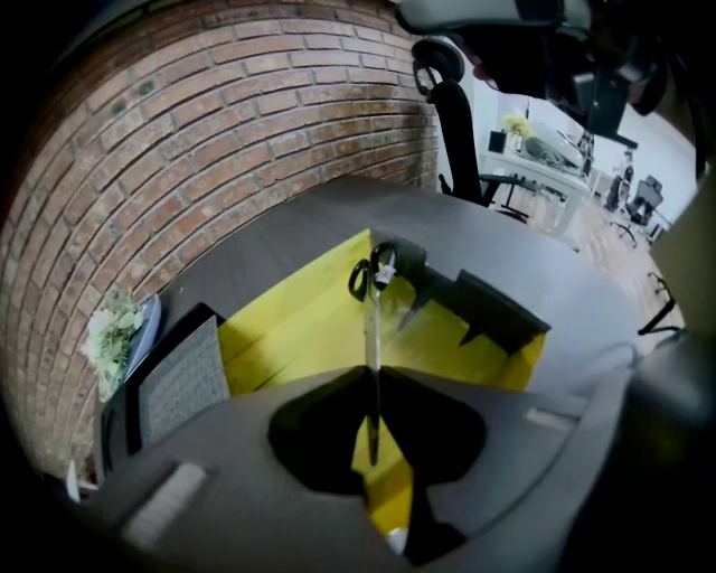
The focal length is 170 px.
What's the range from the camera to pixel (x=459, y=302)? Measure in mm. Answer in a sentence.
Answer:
Pixel (x=459, y=302) lies at roughly 143 mm from the camera.
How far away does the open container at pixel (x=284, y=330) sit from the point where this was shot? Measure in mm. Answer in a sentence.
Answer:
The range from the camera to the open container at pixel (x=284, y=330) is 168 mm.
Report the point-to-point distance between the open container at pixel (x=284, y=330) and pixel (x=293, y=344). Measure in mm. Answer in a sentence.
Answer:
Taking depth into account, the open container at pixel (x=284, y=330) and pixel (x=293, y=344) are 20 mm apart.
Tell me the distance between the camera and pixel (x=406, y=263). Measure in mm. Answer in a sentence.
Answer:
In this image, the depth of pixel (x=406, y=263) is roughly 174 mm.
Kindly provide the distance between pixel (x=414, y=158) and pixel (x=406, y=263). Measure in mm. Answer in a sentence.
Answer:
As the crow flies, pixel (x=414, y=158) to pixel (x=406, y=263) is 811 mm.
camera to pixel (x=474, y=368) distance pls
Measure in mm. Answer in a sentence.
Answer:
The distance from the camera to pixel (x=474, y=368) is 120 mm.
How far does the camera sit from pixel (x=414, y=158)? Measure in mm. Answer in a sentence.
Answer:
As far as I can tell, pixel (x=414, y=158) is 692 mm from the camera.
